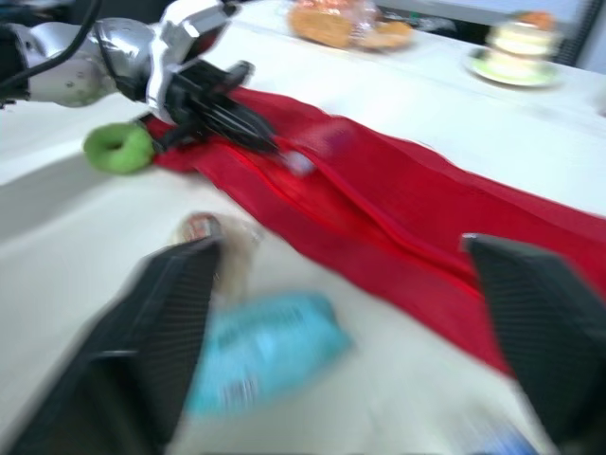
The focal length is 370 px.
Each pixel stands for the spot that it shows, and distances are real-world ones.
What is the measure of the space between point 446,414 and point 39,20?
1.376 ft

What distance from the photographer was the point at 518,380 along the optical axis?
0.258ft

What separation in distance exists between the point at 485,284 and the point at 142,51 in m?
0.348

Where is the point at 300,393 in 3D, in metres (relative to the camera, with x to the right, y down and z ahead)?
(-0.003, 0.094, 0.205)

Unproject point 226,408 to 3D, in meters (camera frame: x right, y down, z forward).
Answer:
(-0.042, 0.097, 0.195)

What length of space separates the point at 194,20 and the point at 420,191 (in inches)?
9.53

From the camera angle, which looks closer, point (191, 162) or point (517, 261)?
point (517, 261)

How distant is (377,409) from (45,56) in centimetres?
36.4

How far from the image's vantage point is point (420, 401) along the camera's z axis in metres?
0.206

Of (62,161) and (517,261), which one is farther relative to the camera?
(62,161)

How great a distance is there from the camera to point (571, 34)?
0.765 meters

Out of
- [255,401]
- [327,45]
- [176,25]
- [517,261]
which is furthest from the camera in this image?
[327,45]

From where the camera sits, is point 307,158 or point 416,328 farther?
point 307,158

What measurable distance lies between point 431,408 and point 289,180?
0.695ft

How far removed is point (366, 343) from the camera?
0.231 metres

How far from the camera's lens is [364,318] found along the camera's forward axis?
245 millimetres

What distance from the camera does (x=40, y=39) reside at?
0.294 m

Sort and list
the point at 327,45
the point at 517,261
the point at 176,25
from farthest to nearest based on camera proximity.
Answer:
the point at 327,45, the point at 176,25, the point at 517,261

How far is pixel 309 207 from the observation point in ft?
1.033

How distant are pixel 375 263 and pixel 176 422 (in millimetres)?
217

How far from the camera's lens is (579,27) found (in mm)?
754

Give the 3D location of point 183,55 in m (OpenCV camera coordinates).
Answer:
(-0.107, -0.151, 0.319)

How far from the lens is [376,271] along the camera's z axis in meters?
0.268
